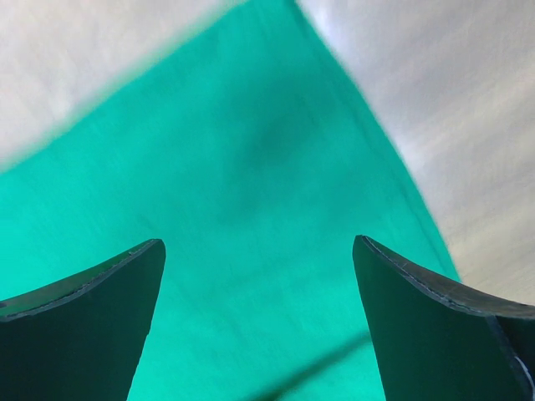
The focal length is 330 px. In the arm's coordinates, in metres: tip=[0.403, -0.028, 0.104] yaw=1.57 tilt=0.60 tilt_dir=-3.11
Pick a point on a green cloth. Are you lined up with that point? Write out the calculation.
Green cloth: pixel (244, 154)
Going straight down, the gripper lands at: (264, 201)
Offset right in the image: about -0.012 m
Offset up in the image: about 0.032 m
Image right, in the arm's axes = (cos(yaw), sin(yaw)) = (cos(1.57), sin(1.57)) = (0.001, 1.000)
Image up, in the arm's axes = (-sin(yaw), cos(yaw)) = (-1.000, 0.001)
Move = offset right * image right + offset up * image up = -0.012 * (0.001, 1.000) + 0.032 * (-1.000, 0.001) = (-0.032, -0.012) m
Goal = tip + move = (0.403, -0.028) + (-0.032, -0.012) = (0.371, -0.040) m
Distance to move = sqrt((-0.032)^2 + (-0.012)^2) = 0.034 m
Lined up (within 0.02 m)? 0.034 >= 0.02, so no
